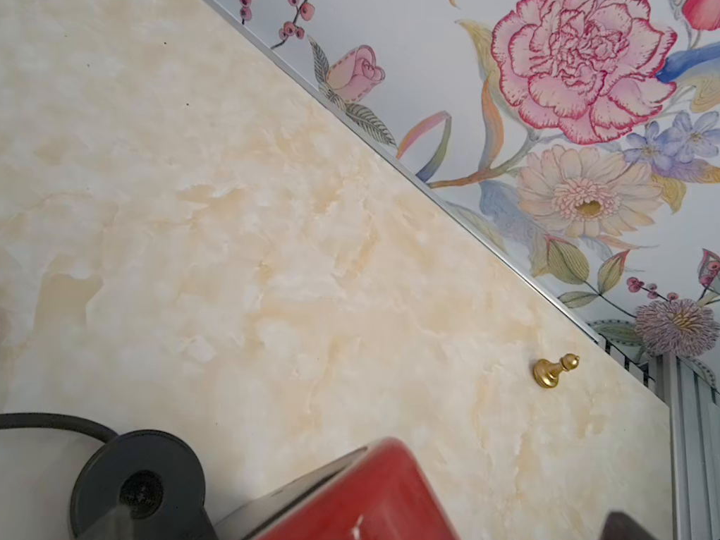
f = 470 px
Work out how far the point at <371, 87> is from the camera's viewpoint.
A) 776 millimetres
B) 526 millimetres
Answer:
B)
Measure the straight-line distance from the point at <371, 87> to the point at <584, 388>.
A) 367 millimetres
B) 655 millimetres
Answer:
A)
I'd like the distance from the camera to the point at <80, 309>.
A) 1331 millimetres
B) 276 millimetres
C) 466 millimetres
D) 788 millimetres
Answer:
B)
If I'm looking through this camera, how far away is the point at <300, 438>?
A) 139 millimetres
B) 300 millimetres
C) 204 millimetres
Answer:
B)
